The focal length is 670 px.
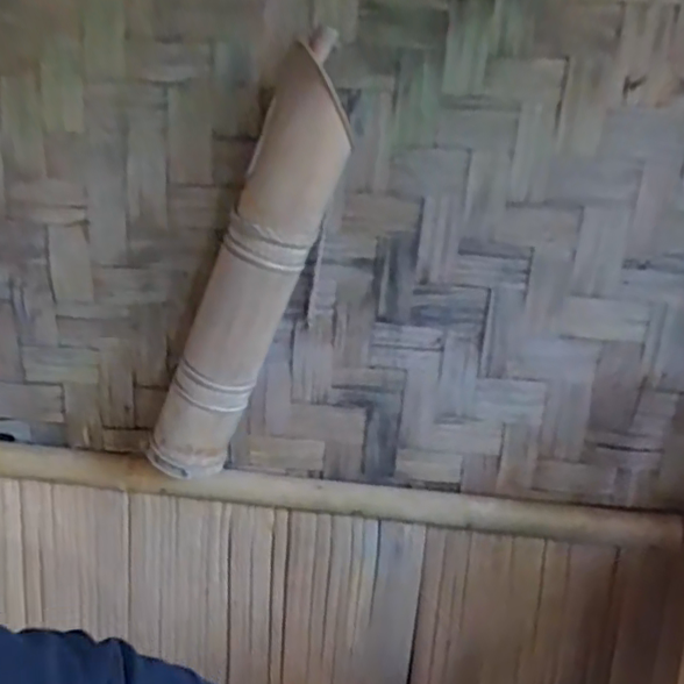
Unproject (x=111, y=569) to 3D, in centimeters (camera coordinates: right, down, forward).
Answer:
(-26.9, 26.5, 78.1)

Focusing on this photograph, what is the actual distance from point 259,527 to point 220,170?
0.391m

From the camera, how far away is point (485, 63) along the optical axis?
0.599m

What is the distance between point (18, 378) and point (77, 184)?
0.802ft

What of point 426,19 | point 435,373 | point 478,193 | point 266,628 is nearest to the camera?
point 426,19

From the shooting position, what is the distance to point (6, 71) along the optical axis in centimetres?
68.8

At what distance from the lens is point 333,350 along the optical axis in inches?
27.67

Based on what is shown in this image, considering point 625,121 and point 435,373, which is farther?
point 435,373

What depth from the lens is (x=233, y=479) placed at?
74.7 cm

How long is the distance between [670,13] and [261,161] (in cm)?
36.9

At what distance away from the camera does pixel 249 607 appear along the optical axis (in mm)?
774

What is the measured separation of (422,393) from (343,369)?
3.43 inches

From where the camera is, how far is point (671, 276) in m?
0.638

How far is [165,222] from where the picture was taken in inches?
26.67

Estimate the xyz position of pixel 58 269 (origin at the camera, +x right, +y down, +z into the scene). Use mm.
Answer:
(-297, -76, 702)

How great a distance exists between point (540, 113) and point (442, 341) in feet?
0.767

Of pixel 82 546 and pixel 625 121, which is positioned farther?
pixel 82 546

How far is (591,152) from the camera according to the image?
0.608 metres

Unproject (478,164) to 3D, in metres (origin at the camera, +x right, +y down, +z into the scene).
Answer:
(0.127, -0.165, 0.622)

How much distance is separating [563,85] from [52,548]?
733 mm

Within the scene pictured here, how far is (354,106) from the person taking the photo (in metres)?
0.613

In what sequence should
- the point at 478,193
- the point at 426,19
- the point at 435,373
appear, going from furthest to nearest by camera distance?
the point at 435,373, the point at 478,193, the point at 426,19
